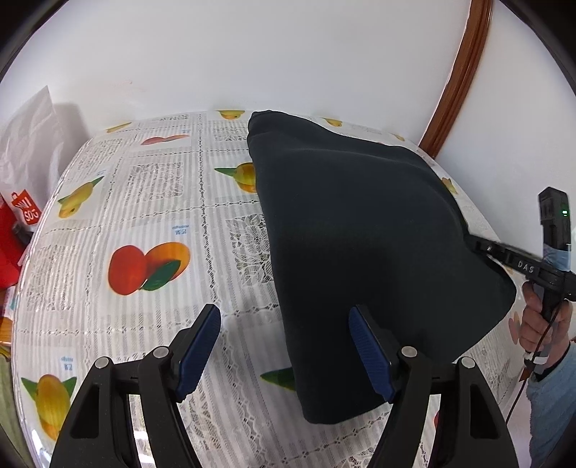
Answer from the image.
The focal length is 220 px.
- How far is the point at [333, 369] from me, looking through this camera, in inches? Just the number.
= 4.1
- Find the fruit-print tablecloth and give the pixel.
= [144, 202]
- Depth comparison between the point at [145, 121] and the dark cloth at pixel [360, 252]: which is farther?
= point at [145, 121]
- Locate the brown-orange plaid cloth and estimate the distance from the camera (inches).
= no brown-orange plaid cloth visible
